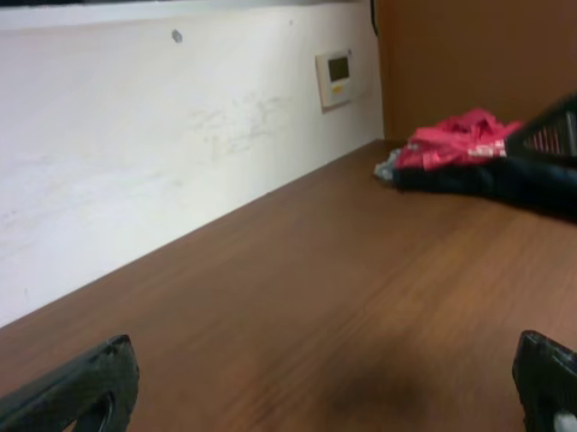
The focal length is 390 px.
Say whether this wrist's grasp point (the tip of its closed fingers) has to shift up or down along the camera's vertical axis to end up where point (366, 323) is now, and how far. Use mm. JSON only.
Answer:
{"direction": "down", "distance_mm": 91}

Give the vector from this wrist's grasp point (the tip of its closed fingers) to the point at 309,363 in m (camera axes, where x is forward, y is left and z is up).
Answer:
(0.312, -0.014, -0.120)

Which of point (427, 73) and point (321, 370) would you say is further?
point (427, 73)

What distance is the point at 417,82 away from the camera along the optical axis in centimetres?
101.5

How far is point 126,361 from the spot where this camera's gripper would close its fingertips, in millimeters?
47

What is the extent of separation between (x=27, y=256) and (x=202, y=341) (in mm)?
299

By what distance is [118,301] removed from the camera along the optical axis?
57.7 centimetres

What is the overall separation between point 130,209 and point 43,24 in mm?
278

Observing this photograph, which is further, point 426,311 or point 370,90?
point 370,90

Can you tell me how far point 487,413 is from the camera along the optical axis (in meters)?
0.316

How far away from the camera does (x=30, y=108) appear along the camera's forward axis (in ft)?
1.803

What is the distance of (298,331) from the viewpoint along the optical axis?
45.3cm

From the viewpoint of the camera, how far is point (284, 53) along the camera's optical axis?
2.725 feet

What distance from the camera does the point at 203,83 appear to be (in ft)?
2.346

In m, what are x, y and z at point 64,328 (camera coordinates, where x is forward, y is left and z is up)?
(0.542, 0.293, -0.148)

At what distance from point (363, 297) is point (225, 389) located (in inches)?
7.72

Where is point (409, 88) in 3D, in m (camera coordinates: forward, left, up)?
(1.039, -0.332, 0.350)

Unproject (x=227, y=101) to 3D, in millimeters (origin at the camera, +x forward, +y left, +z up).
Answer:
(756, 112, 218)

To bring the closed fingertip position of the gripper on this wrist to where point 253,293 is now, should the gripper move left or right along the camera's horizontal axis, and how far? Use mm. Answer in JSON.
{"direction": "left", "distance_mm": 55}

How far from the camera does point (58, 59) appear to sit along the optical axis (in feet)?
1.836

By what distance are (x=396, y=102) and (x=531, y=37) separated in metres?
0.371

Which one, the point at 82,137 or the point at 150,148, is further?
the point at 150,148

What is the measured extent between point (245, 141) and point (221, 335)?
1.451ft

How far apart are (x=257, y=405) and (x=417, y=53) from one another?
93.6 centimetres

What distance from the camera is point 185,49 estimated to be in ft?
2.232

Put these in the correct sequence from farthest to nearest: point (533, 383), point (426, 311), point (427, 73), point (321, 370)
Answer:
point (427, 73) > point (426, 311) > point (321, 370) > point (533, 383)

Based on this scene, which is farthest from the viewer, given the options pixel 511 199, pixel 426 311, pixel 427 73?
pixel 427 73
